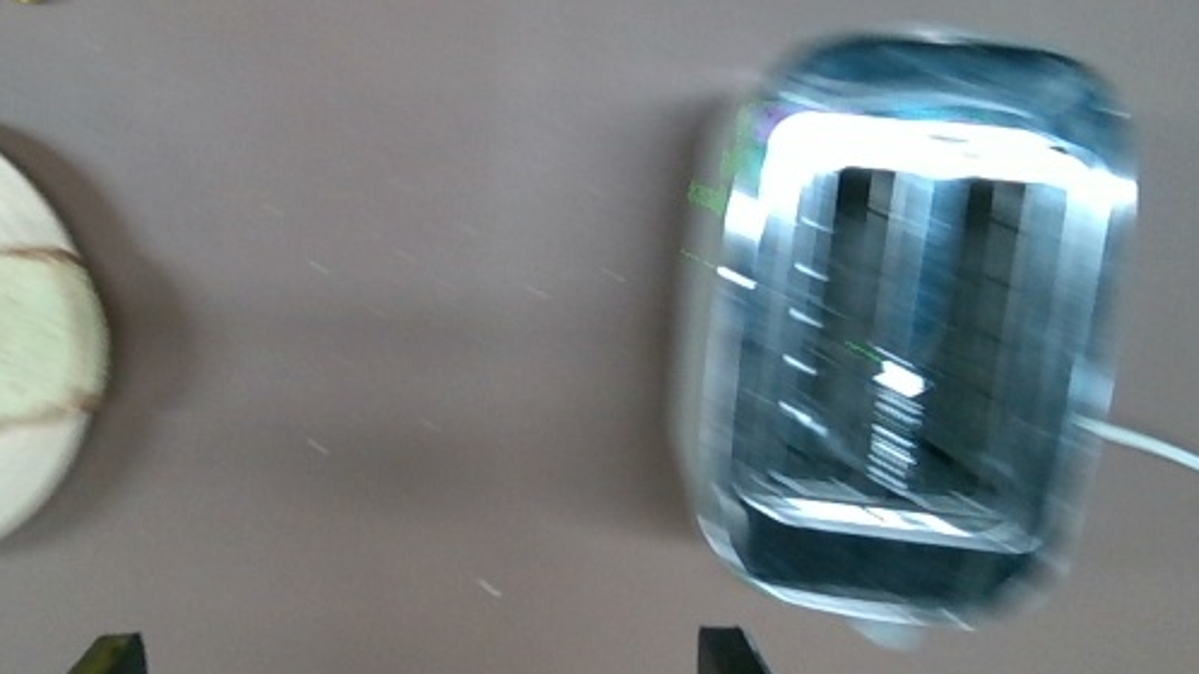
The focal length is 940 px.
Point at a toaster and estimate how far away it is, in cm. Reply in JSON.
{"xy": [913, 340], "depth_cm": 38.9}
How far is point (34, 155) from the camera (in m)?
0.611
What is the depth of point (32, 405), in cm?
59.8
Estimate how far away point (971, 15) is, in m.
0.534
